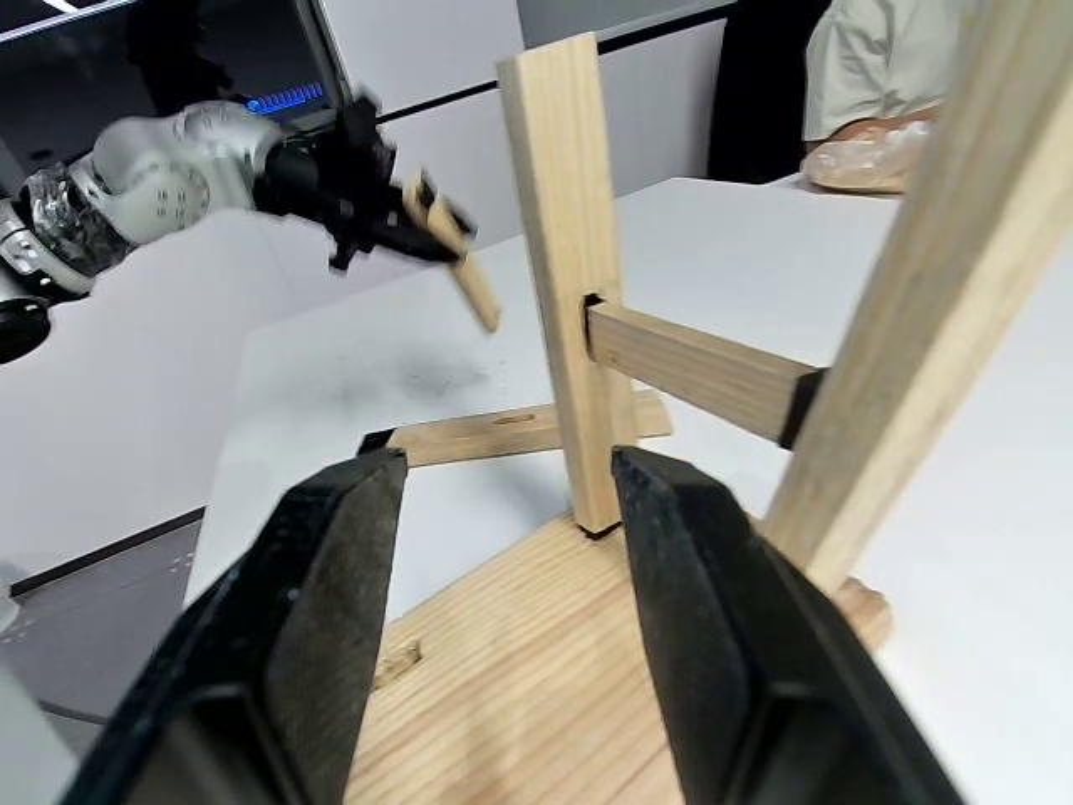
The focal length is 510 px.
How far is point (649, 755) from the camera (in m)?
0.17
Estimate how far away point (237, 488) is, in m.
0.42
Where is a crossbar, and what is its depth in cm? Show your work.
Location: (698, 371)
Edges: (687, 401), (708, 332)
Size in pixels = sqrt((708 - 687)^2 + (401 - 332)^2) = 72 px
Physical size ≈ 2.4 cm
Distance from the camera = focal length * physical size / size in pixels = 510 * 2.4 / 72 = 17.0 cm
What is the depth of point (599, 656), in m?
0.20
